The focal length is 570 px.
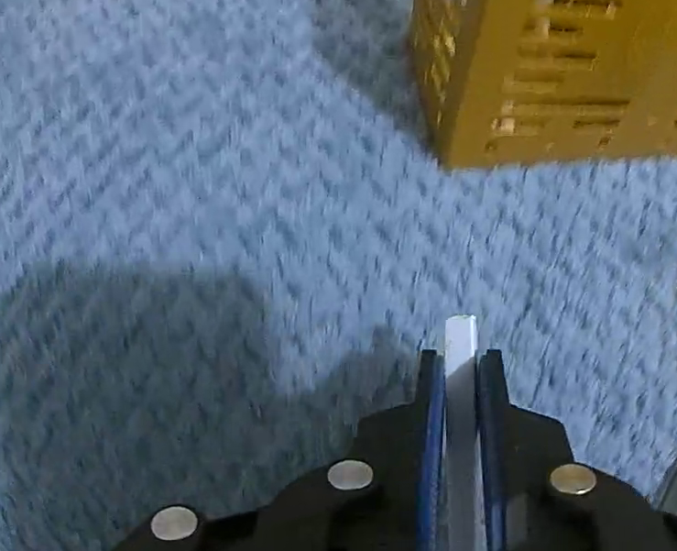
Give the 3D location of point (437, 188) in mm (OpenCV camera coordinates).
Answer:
(34, -31, 195)

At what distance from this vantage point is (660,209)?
190 mm

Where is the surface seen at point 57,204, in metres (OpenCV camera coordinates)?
(-0.107, -0.024, 0.193)

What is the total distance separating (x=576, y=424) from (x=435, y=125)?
11.5 cm

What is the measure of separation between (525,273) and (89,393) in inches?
5.74

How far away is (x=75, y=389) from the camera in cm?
16.3

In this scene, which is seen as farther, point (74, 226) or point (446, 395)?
point (74, 226)

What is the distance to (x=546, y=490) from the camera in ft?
0.249

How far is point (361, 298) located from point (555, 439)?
0.094 metres

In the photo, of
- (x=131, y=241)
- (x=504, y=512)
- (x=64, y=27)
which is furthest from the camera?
(x=64, y=27)

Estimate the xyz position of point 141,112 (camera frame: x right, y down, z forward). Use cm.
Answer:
(-8.1, -6.3, 21.2)

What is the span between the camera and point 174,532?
0.239 feet

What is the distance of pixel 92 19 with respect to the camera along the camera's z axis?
0.242 metres

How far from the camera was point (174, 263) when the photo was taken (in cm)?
18.2

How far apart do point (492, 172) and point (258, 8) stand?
13.6 centimetres

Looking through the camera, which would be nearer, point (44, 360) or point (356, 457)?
point (356, 457)

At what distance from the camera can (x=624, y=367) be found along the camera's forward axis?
0.535 ft

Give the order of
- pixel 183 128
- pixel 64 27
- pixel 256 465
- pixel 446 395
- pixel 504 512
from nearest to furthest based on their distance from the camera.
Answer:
pixel 504 512 → pixel 446 395 → pixel 256 465 → pixel 183 128 → pixel 64 27

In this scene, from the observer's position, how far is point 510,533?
0.234ft

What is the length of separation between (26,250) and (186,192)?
0.066 m

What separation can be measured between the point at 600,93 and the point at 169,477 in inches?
7.13

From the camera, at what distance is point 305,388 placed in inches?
6.44
